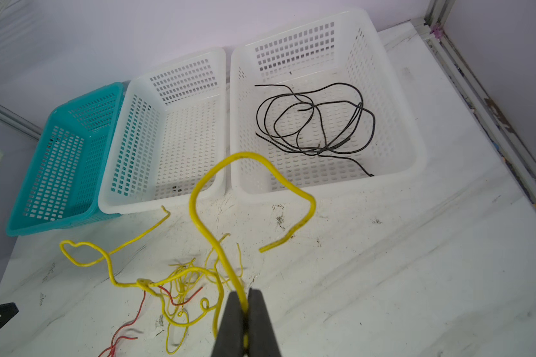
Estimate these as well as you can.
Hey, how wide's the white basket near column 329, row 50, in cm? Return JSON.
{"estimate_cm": 26.6}
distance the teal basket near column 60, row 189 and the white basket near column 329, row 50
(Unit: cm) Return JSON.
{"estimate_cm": 74.5}
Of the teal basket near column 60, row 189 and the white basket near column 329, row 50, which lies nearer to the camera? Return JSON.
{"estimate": "white basket"}
